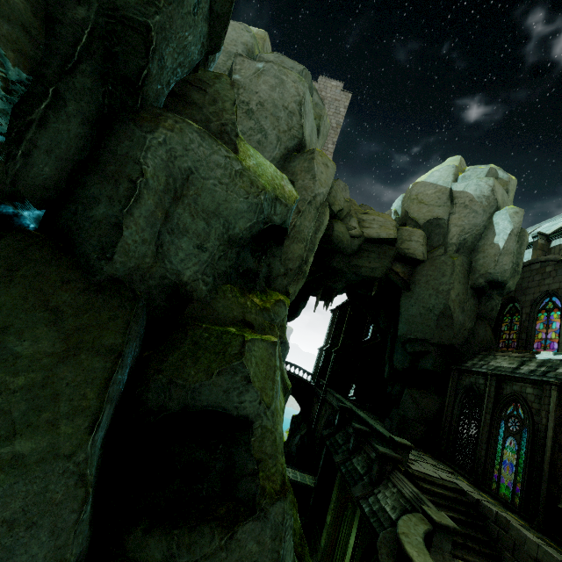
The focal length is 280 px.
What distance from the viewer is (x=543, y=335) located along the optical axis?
1308 inches

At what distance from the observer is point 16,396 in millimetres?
2838

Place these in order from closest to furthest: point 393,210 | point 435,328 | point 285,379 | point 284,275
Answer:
point 285,379 < point 284,275 < point 435,328 < point 393,210

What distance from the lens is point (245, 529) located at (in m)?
3.33

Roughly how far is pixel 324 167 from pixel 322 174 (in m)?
0.40

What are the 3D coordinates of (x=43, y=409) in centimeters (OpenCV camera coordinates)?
(-245, 133, 290)

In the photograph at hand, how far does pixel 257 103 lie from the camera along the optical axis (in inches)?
387

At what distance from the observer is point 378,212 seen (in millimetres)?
21578

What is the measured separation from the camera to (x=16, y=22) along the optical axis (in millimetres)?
2967

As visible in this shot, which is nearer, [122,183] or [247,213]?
[122,183]

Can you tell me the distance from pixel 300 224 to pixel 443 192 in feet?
62.4

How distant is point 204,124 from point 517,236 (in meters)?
20.9

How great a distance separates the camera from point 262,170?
601 cm

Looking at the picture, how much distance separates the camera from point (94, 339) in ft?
11.1

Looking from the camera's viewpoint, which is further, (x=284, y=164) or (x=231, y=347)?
(x=284, y=164)

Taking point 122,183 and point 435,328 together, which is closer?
point 122,183

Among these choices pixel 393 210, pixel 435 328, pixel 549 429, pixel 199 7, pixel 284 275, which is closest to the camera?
pixel 199 7

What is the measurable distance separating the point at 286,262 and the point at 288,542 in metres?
7.04

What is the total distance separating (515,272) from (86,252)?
23636 mm

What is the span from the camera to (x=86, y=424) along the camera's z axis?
3.03 metres

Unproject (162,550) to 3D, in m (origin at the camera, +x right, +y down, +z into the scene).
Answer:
(-1.37, 3.11, 3.25)

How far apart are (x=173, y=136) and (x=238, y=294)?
9.79ft

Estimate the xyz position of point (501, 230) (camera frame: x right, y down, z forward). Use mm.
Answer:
(14650, -3349, 18641)
